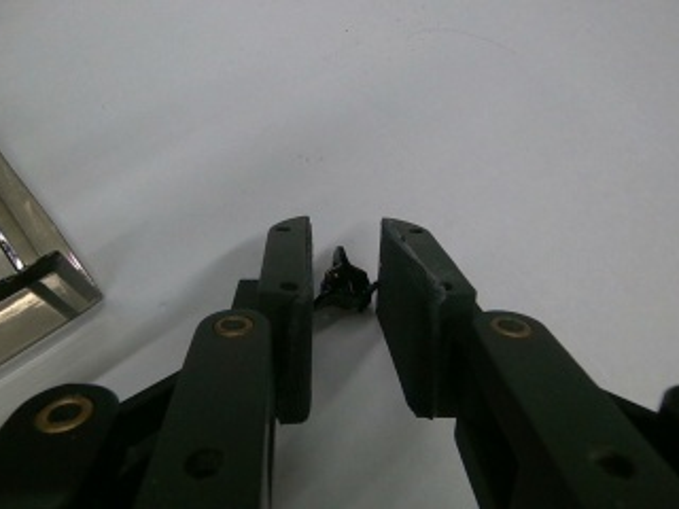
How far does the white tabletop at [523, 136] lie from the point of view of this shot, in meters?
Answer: Around 0.148 meters.
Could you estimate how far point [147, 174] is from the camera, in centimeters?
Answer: 11.7 centimeters.
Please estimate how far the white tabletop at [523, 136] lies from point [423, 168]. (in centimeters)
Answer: approx 3.8 centimeters
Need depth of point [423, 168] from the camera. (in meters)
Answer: 0.135 meters or so.
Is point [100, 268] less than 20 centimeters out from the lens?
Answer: yes
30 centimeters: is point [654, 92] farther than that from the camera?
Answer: no
